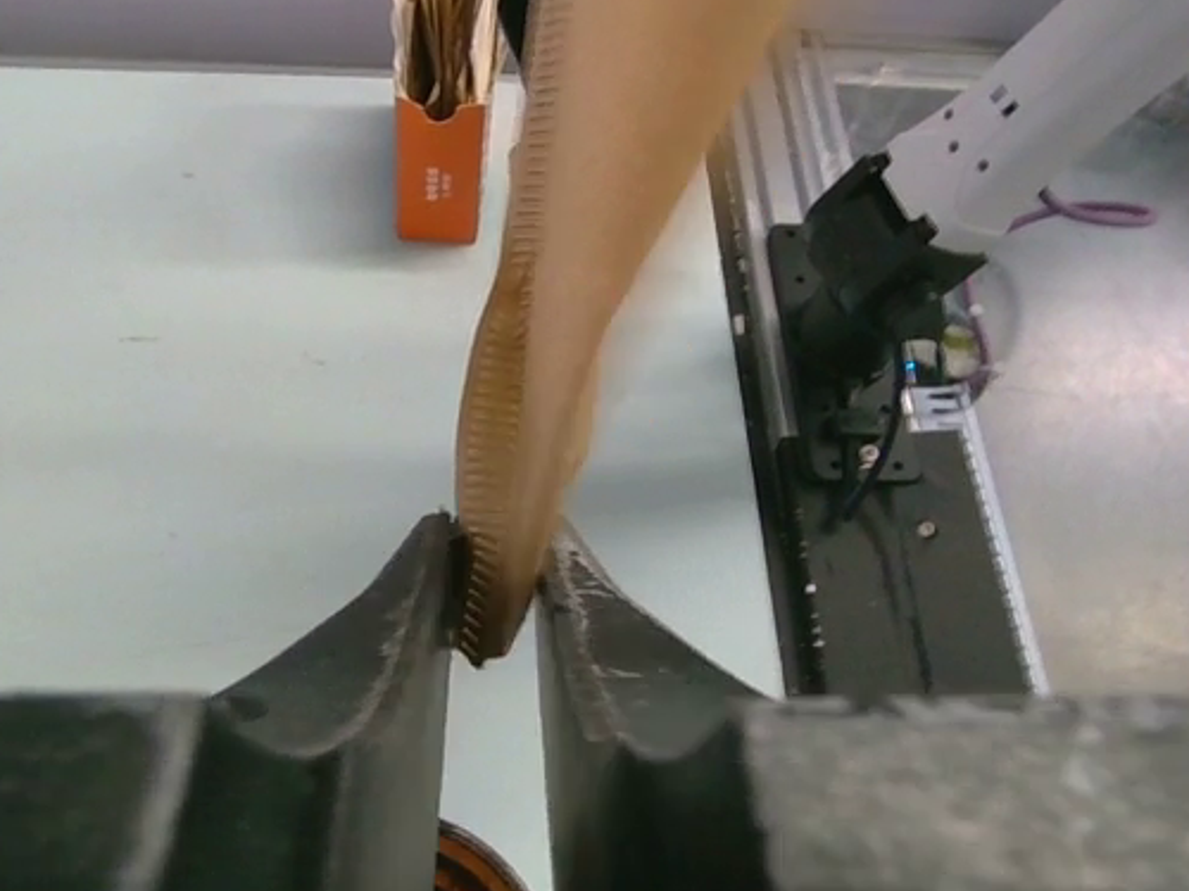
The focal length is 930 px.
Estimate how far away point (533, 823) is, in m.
0.472
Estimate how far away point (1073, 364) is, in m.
0.631
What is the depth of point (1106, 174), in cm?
71.9
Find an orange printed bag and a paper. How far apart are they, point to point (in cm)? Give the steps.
Orange printed bag: pixel (443, 129), depth ≈ 54.5 cm
Paper: pixel (605, 179), depth ≈ 12.7 cm
Difference in the image plane ≈ 14.9 cm
Depth difference = 54.5 − 12.7 = 41.8 cm
Total distance = √(difference in the image plane² + depth difference²) = √(14.9² + 41.8²) = 44.4 cm
